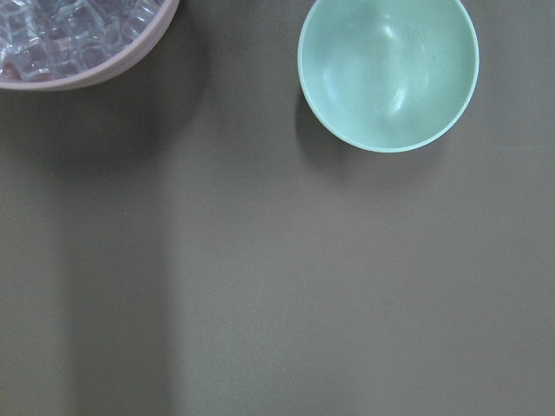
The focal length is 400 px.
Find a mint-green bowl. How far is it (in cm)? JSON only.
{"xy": [388, 73], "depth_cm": 34.4}
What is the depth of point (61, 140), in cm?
33.1
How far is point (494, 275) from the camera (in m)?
0.367
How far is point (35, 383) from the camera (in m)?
0.339
